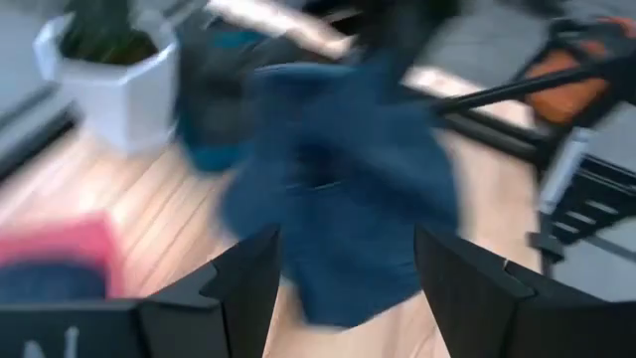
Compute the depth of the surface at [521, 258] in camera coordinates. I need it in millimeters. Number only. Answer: 495
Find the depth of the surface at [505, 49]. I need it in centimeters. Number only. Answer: 284
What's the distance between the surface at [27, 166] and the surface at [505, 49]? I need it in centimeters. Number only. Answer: 337
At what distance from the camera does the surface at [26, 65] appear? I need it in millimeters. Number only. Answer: 521
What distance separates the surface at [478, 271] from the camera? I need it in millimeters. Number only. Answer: 70
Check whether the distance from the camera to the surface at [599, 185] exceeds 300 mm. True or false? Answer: true
